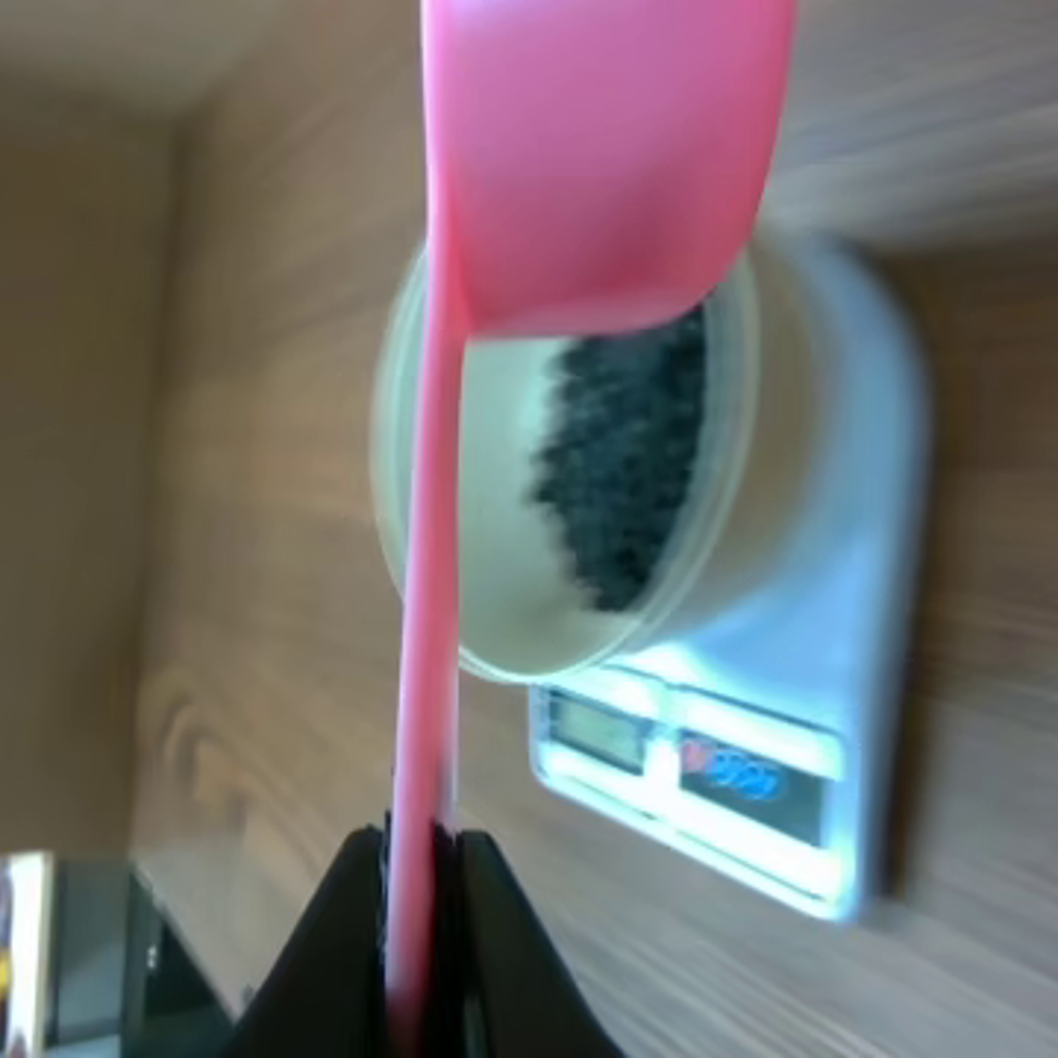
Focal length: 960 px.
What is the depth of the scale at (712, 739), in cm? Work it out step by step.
Actual size ≈ 18.5 cm
Opposite edges: (674, 846), (915, 356)
Size in the image = √((915 − 674)² + (846 − 356)²) = 546 px
Distance from the camera = focal length × actual size / size in the image = 960 × 18.5 / 546 = 32.5 cm
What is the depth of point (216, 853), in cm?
80.6
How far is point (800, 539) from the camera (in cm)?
28.1
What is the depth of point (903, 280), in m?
0.29
